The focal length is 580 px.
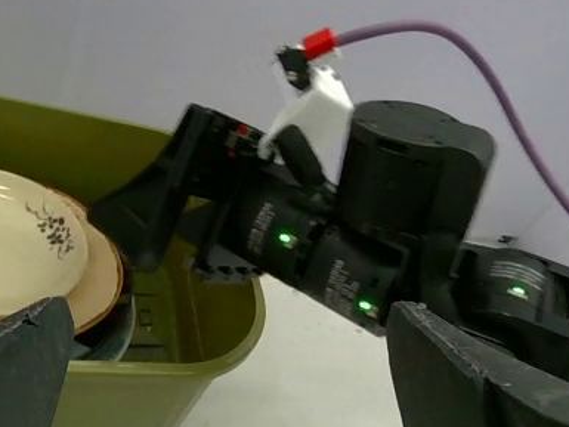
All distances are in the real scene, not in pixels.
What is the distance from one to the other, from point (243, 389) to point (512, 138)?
60.0 centimetres

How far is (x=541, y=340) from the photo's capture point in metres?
0.267

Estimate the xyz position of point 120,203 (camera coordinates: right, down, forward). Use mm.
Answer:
(-103, -6, 361)

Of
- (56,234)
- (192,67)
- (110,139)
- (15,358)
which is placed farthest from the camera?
(192,67)

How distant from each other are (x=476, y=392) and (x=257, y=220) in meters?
0.250

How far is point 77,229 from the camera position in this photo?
0.489m

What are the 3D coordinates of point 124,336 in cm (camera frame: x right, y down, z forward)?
(-12.6, 9.7, 44.6)

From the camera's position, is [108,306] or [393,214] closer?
[393,214]

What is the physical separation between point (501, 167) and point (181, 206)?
747 mm

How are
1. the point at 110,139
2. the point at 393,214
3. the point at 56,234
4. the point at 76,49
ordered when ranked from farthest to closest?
the point at 76,49 > the point at 110,139 > the point at 56,234 > the point at 393,214

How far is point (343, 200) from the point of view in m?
0.297

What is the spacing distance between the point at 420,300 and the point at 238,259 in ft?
0.399

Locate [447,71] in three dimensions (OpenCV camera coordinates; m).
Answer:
(0.220, -0.192, 0.814)

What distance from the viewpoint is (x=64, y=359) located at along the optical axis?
141 millimetres

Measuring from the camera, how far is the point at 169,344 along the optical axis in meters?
0.545

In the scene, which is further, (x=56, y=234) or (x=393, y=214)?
(x=56, y=234)

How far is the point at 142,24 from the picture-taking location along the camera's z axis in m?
0.671

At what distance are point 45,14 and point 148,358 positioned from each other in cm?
39.7

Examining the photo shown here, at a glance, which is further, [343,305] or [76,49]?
[76,49]

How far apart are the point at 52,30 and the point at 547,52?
2.114 feet

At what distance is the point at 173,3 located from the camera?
664mm

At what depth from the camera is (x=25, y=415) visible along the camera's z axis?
0.116 m

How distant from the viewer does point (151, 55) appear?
70.0cm
